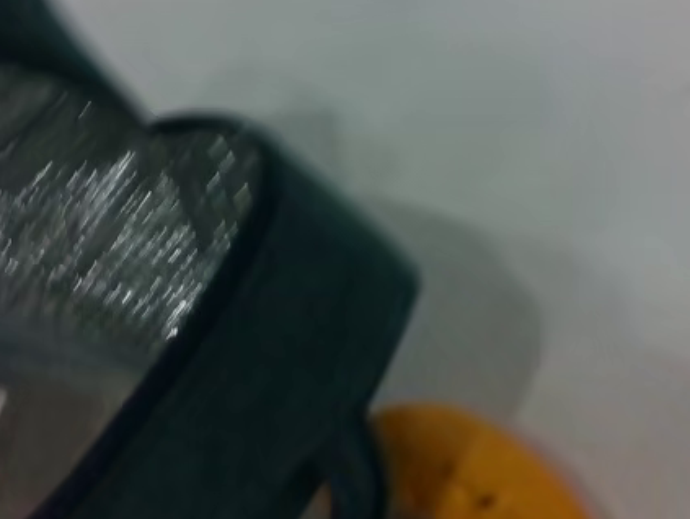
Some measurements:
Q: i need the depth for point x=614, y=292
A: About 32.4 centimetres from the camera.
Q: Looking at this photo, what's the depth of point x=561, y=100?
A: Close to 36.7 centimetres.
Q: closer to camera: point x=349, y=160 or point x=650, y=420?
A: Point x=650, y=420 sits closer.
